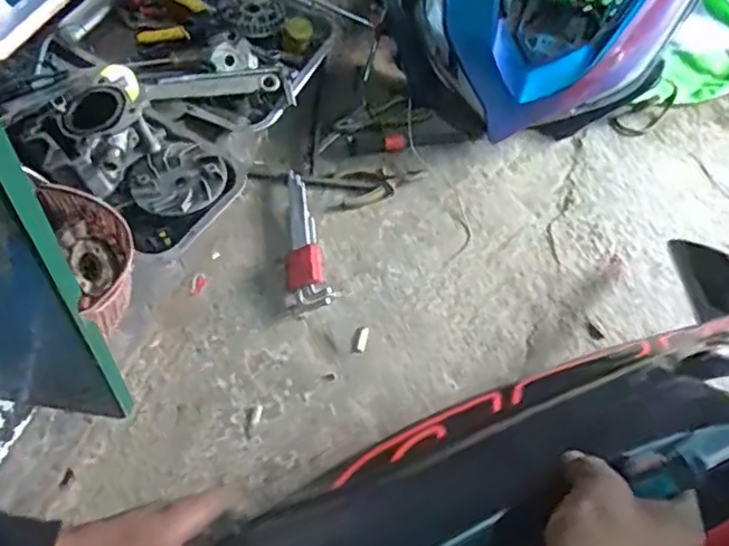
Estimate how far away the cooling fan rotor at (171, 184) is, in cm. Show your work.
Edges: (126, 179), (229, 179)
Real size across the view: about 12.0 cm
Apparent size = 229 - 126 = 103 px
Focal length: about 660 px
Depth = focal length * real size / apparent size = 660 * 12.0 / 103 = 76.9 cm
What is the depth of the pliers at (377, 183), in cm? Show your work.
Edges: (329, 211), (425, 171)
Real size across the view: about 15.3 cm
Apparent size = sqrt((425 - 329)^2 + (211 - 171)^2) = 104 px
Depth = focal length * real size / apparent size = 660 * 15.3 / 104 = 97.1 cm
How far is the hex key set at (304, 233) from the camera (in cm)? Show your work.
Edges: (292, 170), (302, 312)
Real size across the view: about 19.4 cm
Apparent size = sqrt((302 - 292)^2 + (312 - 170)^2) = 142 px
Depth = focal length * real size / apparent size = 660 * 19.4 / 142 = 90.2 cm
